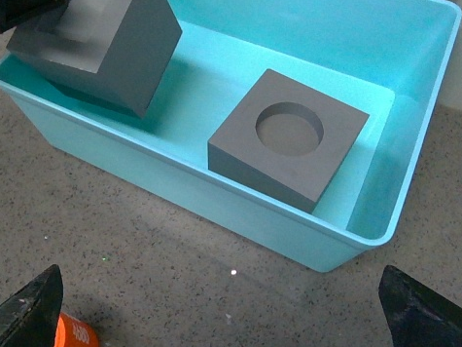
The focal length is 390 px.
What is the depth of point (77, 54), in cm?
29.1
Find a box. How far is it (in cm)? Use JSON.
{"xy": [255, 13], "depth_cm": 41.2}
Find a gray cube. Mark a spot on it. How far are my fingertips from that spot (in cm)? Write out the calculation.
Where the fingertips would meet: pixel (211, 276), depth ≈ 10.0 cm
Gray cube: pixel (283, 142), depth ≈ 29.8 cm
Ahead = object depth - fingertip depth = 29.8 - 10.0 = 19.8 cm
Right of the fingertips ≈ 7.1 cm
Down from the fingertips ≈ -5.8 cm
Straight-line distance = √(ahead² + right² + down²) = √(19.8² + 7.1² + (-5.8)²) = 21.8 cm
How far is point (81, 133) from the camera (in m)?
0.316
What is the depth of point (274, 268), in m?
0.325
